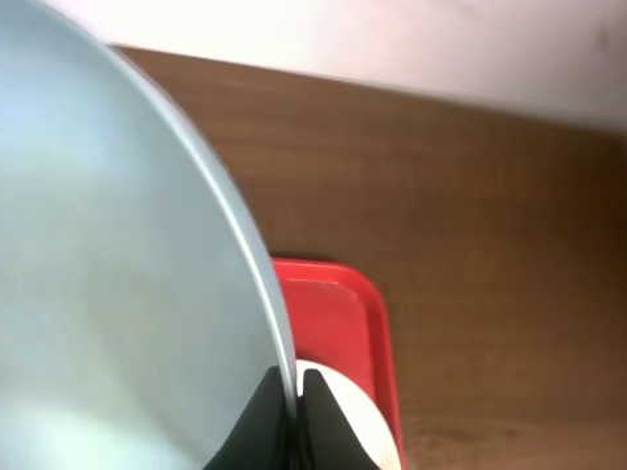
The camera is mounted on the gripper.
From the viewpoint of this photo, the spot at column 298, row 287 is 40.8 cm away.
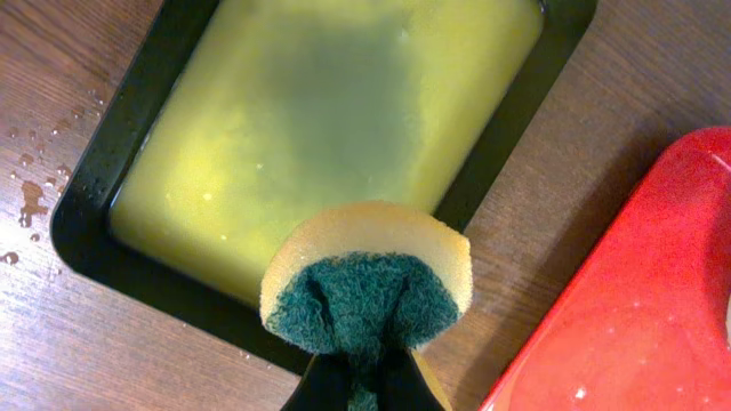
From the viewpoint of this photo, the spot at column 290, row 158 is 22.8 cm away.
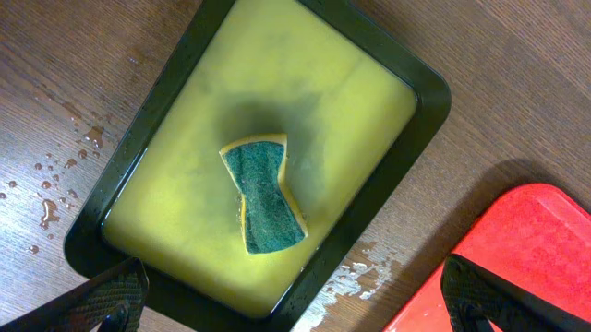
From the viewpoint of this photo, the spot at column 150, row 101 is 21.6 cm away.
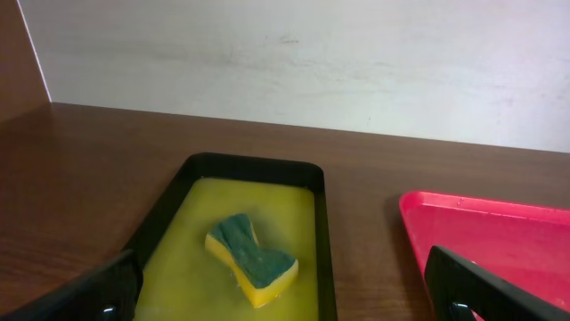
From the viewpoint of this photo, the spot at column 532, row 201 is 44.7 cm away.
